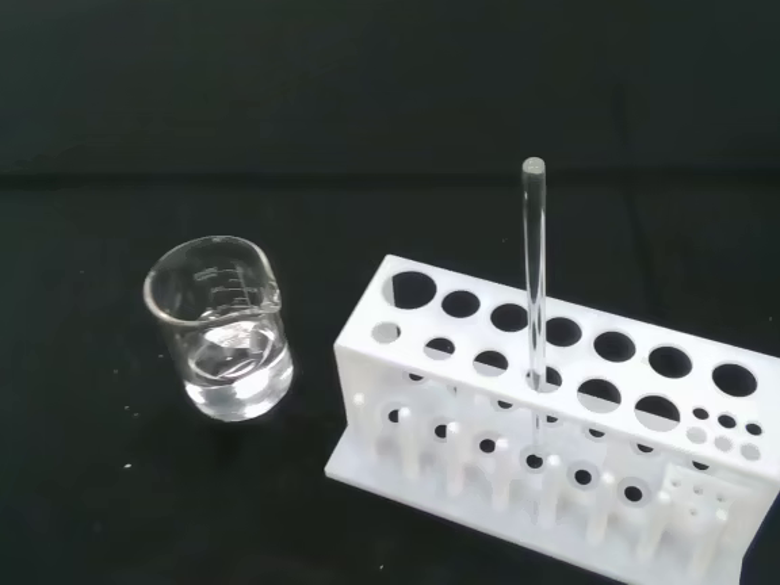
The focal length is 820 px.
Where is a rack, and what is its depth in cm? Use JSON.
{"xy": [569, 444], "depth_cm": 48.2}
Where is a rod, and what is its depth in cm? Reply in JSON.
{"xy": [535, 274], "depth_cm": 32.7}
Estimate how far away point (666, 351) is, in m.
0.433
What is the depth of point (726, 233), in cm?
60.5
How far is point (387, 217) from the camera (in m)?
0.625
